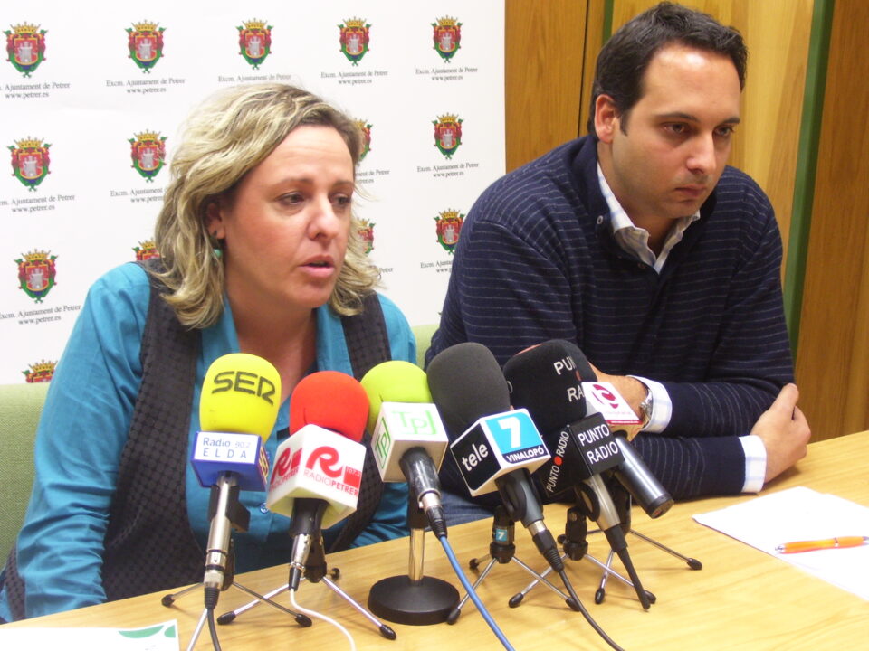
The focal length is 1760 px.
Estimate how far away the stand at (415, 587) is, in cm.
172.0
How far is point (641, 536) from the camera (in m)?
1.768
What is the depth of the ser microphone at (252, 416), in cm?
166.3
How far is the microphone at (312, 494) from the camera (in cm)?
167.8
